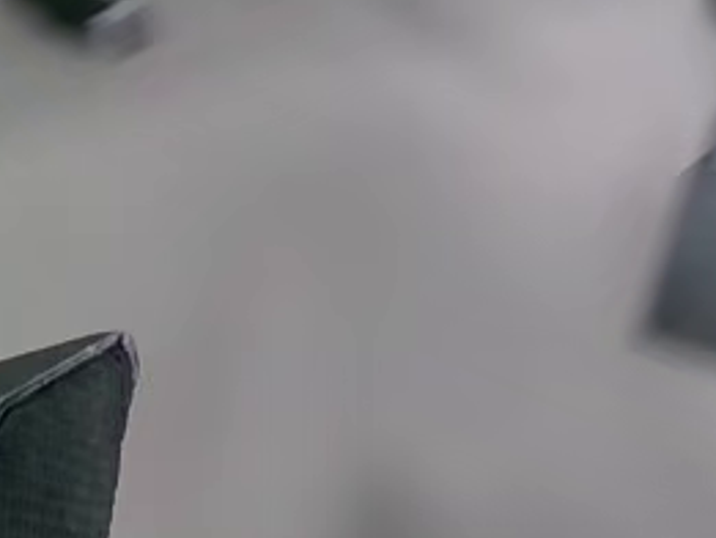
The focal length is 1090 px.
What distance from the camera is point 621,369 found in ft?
0.667

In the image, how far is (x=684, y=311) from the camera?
0.671 ft

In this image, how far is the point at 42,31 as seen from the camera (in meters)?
0.295

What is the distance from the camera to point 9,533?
7.2cm

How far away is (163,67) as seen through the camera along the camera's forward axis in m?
0.285
